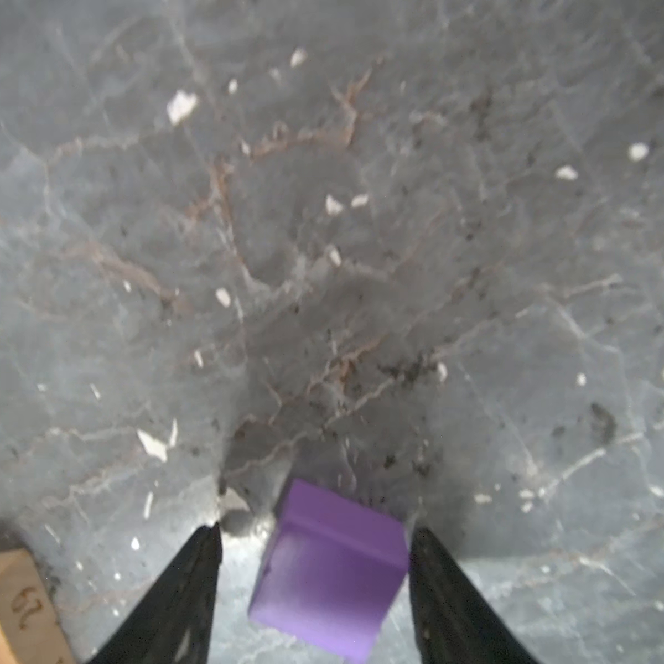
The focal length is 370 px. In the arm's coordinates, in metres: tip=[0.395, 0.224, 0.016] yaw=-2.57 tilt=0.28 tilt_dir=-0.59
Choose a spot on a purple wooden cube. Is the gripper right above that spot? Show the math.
Purple wooden cube: at (329, 574)
Where the gripper would land: (310, 544)
Offset right in the picture ≈ 0.006 m
Offset up in the picture ≈ 0.003 m
Picture right, in the arm's axes = (cos(yaw), sin(yaw)) = (cos(-2.57), sin(-2.57)) = (-0.841, -0.541)
Picture up, in the arm's axes = (-sin(yaw), cos(yaw)) = (0.541, -0.841)
Move = offset right × picture right + offset up × picture up = 0.006 × (-0.841, -0.541) + 0.003 × (0.541, -0.841) = (-0.003, -0.006) m
Goal = tip + move = (0.395, 0.224) + (-0.003, -0.006) = (0.392, 0.218) m
Distance to move = √((-0.003)² + (-0.006)²) = 0.007 m
Lined up (within 0.02 m)? 0.007 < 0.02, so yes
